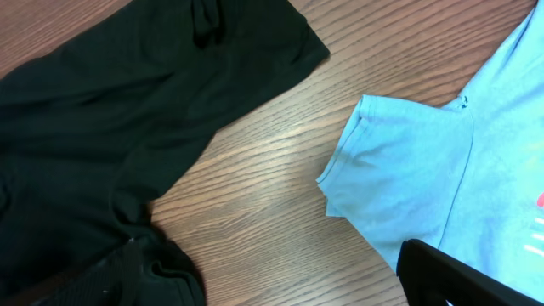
Prompt: To get the light blue T-shirt located at 431,178 over to the dark fabric located at 117,105, would it have to go right or left in the image?
[1] left
[2] right
Response: [1]

Prompt: With respect to the image's vertical axis, is the dark fabric located at 117,105 displaced down or up from the light blue T-shirt located at 431,178?
[1] up
[2] down
Response: [1]

Prompt: Hey, if I nudge the gripper 100 millimeters forward, are the fingertips going to end up short of the dark fabric located at 117,105?
[1] No
[2] Yes
Response: [2]

